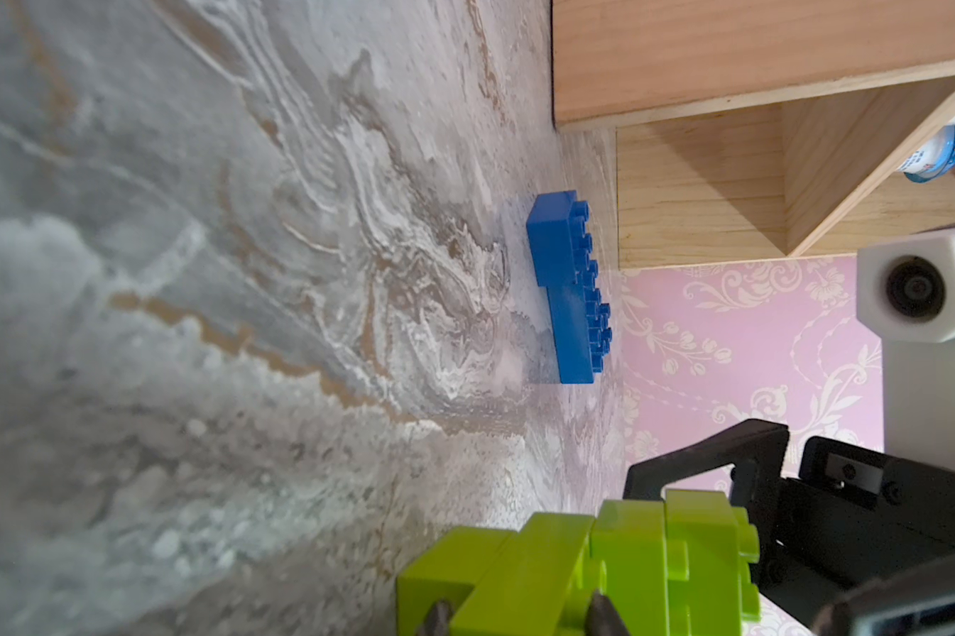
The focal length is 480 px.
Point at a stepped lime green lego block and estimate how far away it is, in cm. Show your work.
Position in the image: (449, 570)
Edges: (396, 619), (500, 529)
Apparent span = √((500 − 396)² + (619 − 529)²) = 138 px
Real span ≈ 3.2 cm
Distance = focal length × real span / apparent span = 480 × 3.2 / 138 = 11.1 cm
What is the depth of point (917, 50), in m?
0.22
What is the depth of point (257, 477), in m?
0.07
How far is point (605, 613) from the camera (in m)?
0.09
